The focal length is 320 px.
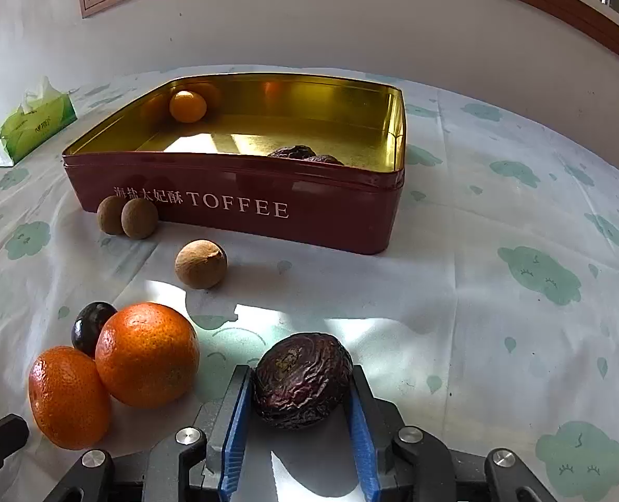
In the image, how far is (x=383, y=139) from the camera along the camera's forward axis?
0.927 ft

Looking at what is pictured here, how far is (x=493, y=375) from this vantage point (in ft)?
0.405

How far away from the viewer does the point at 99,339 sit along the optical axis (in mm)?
94

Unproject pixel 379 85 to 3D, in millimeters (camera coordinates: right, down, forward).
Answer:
(64, -154, 262)

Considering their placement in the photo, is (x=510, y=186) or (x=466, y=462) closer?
(x=466, y=462)

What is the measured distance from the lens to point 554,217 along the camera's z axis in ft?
0.721

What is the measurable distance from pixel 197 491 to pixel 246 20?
748mm

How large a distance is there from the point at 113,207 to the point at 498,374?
235 mm

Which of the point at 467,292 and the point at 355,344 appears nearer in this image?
the point at 355,344

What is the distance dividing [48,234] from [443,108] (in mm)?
454

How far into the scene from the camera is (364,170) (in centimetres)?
14.3

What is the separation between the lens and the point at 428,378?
0.406 ft

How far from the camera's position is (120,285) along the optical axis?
0.155 metres

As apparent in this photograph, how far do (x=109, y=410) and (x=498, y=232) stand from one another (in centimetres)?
24.4

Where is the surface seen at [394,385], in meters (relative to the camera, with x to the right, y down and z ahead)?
(0.036, 0.055, 0.122)

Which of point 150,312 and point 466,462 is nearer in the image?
point 466,462

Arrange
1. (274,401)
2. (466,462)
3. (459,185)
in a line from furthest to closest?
(459,185), (274,401), (466,462)

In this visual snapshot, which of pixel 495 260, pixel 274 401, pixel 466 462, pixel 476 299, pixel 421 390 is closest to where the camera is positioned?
pixel 466 462

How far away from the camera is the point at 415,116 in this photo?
1.119 ft

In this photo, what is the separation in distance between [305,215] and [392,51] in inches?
20.95

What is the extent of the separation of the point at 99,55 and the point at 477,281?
1.066 metres

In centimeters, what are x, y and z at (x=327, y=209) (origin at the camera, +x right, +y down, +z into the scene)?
(0.9, -2.1, 16.1)

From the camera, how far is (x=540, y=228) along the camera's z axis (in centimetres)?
20.6
